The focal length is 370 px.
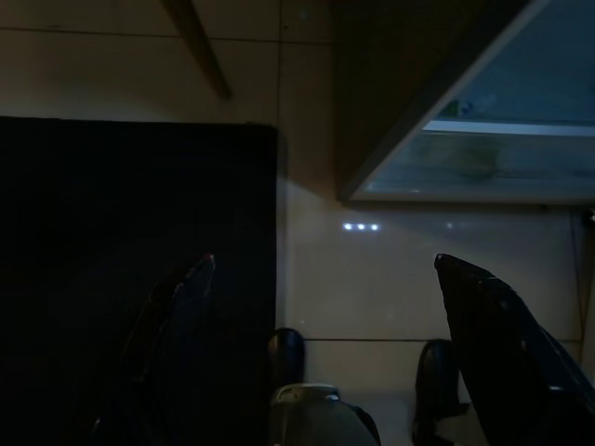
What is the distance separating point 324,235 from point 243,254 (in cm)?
14.9

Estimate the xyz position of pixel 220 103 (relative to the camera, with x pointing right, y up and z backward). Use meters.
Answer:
(-0.143, 0.223, -0.690)

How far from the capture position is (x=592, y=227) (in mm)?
690

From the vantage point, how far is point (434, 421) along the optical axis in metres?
0.608

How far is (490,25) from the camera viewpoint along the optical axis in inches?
8.42

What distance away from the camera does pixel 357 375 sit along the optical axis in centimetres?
64.2

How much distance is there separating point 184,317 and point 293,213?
58.6 cm

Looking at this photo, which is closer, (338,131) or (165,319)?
(165,319)

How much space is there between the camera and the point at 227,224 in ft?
2.164

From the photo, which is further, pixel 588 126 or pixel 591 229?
pixel 591 229

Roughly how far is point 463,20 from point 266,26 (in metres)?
0.580

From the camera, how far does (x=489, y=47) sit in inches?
8.90

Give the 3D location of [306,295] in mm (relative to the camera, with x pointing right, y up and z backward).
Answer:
(15, -127, -654)

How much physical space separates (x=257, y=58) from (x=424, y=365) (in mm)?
639

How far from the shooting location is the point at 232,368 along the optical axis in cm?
62.9

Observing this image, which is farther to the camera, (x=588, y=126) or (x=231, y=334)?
(x=231, y=334)

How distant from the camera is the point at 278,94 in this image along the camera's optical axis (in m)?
0.699

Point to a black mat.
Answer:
(130,242)
